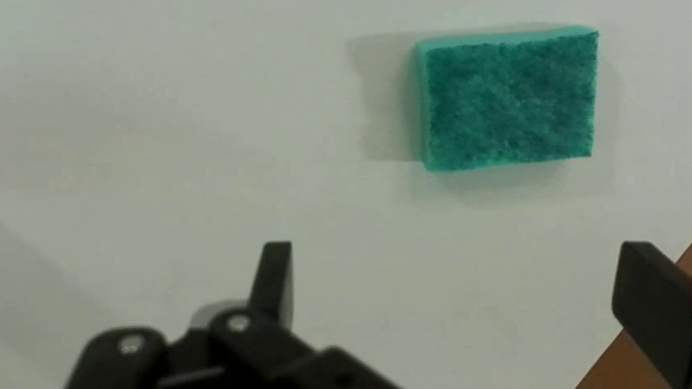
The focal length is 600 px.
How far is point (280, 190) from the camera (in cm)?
29.8
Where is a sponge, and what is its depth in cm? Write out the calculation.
Location: (510, 102)
Opposite edges: (418, 106), (596, 91)
Span in pixels = √((596 - 418)² + (106 - 91)²) = 179 px
Physical span ≈ 8.3 cm
Depth = focal length · physical span / span in pixels = 600 · 8.3 / 179 = 27.8 cm
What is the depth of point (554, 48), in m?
0.27
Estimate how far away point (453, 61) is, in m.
0.26
